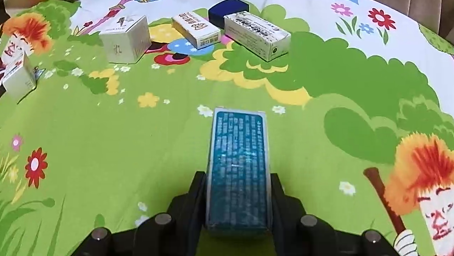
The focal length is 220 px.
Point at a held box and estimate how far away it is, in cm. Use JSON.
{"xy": [238, 167], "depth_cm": 10.9}
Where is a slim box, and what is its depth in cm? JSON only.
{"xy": [195, 31], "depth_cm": 22.3}
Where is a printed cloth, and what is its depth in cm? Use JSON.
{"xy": [127, 157], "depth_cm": 13.8}
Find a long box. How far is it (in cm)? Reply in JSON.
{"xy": [256, 34], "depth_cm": 20.2}
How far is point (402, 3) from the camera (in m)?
0.214
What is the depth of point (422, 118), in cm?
16.1
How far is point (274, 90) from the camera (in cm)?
18.3
